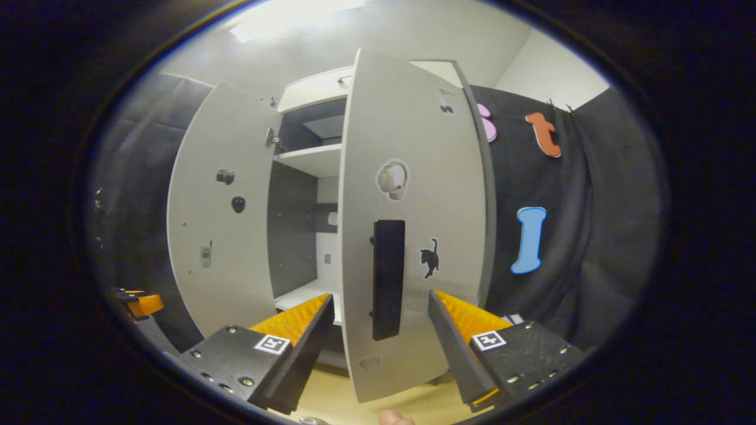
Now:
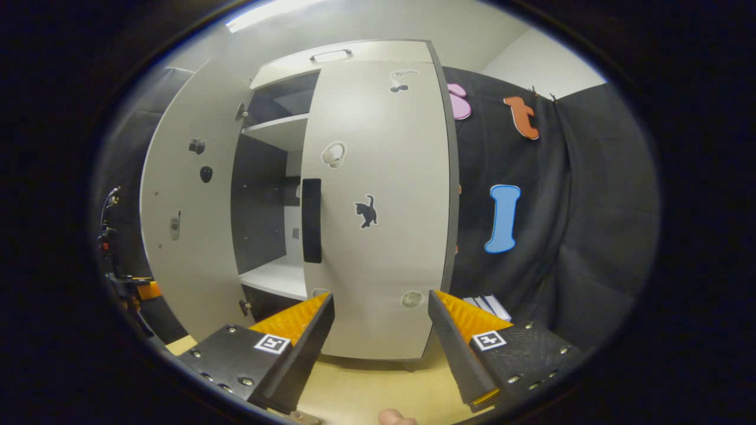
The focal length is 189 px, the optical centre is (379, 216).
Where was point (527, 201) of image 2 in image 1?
[552, 221]
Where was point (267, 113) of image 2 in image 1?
[298, 138]
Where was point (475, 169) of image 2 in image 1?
[504, 193]
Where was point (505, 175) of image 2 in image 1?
[531, 196]
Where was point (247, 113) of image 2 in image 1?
[278, 138]
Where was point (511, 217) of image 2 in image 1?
[537, 238]
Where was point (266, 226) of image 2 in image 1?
[300, 252]
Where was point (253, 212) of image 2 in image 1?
[287, 239]
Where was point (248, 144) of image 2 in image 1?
[282, 172]
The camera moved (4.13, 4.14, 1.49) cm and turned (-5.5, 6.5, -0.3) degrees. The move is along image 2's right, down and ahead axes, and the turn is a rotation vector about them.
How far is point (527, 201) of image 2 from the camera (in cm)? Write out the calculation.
In image 1: (552, 221)
Lens distortion: too large to triangulate
Estimated depth ≈ 61.0 cm
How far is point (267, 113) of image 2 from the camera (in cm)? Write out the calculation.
In image 1: (298, 138)
Lens distortion: too large to triangulate
Estimated depth ≈ 42.3 cm
